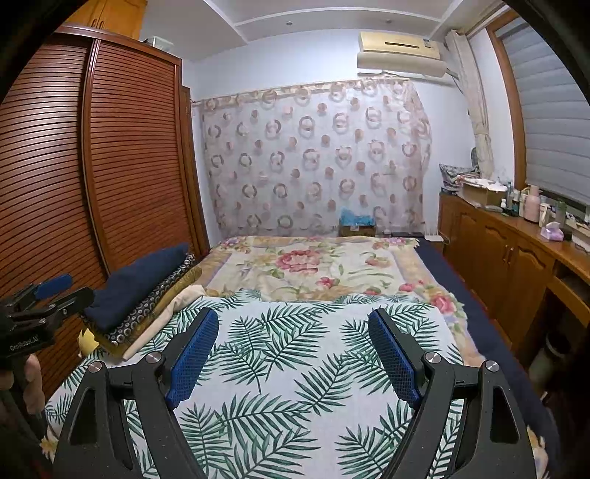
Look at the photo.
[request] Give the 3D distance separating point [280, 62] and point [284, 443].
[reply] 2.51 m
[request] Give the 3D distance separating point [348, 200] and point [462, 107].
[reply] 1.63 m
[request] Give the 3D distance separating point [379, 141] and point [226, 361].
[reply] 2.08 m
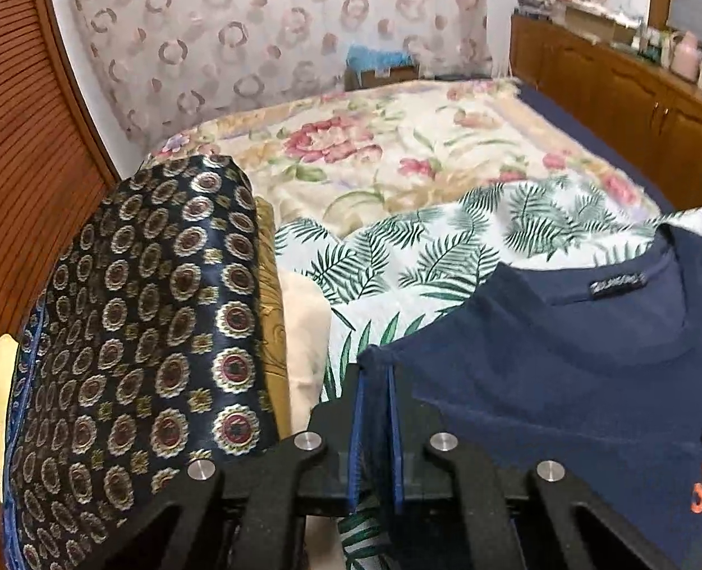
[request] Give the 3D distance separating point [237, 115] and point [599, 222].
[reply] 1.16 m
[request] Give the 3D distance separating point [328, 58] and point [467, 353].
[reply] 1.83 m
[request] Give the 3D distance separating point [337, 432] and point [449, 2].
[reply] 2.07 m
